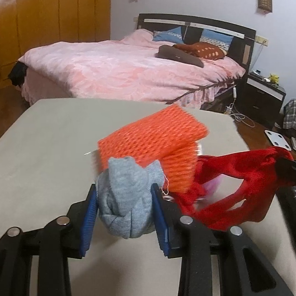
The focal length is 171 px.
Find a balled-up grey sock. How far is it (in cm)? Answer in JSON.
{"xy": [124, 201], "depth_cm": 9.2}
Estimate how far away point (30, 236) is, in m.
0.065
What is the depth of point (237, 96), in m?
1.534
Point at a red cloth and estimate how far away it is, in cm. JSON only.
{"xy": [259, 186], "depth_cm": 13.4}
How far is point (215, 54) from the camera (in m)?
1.371
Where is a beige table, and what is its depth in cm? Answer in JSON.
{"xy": [26, 172], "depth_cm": 24.7}
